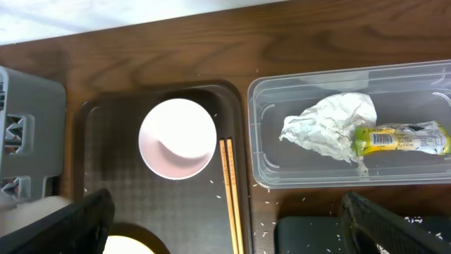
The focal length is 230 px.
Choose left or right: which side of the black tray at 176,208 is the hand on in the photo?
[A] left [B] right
B
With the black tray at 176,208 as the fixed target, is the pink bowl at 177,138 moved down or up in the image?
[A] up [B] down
B
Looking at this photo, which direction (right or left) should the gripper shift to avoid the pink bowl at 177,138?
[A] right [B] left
A
